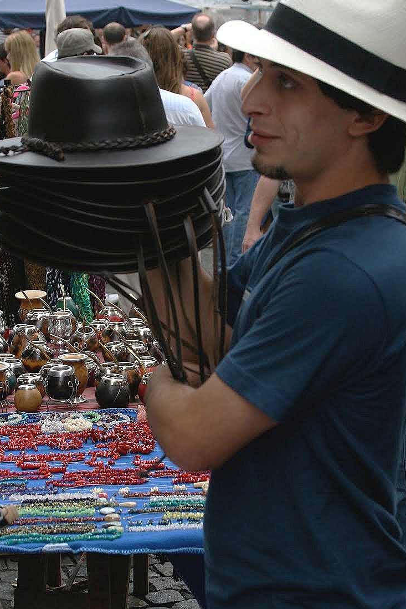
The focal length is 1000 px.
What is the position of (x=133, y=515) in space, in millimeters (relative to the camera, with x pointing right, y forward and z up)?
(-177, 2537, -540)

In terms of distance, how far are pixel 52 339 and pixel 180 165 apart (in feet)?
7.75

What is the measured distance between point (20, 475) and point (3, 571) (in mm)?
1127

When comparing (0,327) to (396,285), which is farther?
(0,327)

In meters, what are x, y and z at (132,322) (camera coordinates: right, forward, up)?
(-0.28, 3.92, -0.07)

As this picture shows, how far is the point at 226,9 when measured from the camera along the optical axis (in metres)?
16.7

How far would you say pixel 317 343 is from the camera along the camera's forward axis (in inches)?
51.0

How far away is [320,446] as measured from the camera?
1.37m

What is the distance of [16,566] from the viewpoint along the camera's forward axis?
149 inches

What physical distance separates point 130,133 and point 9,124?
3.09 metres

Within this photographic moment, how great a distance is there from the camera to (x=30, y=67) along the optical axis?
23.6 feet

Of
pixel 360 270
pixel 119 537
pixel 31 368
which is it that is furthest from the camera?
pixel 31 368

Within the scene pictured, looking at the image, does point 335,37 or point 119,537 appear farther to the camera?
point 119,537

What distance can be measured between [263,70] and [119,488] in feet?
5.03

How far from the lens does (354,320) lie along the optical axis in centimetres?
129

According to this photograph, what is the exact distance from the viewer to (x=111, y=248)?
1550mm

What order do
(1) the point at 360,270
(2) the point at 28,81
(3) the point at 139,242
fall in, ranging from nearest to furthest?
(1) the point at 360,270 → (3) the point at 139,242 → (2) the point at 28,81

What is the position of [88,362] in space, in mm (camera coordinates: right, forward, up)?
(-409, 3559, -207)

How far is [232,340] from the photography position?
61.3 inches

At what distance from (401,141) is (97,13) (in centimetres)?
1152

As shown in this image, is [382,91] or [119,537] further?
[119,537]

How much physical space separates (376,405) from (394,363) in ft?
0.21

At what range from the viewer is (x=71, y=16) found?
638cm
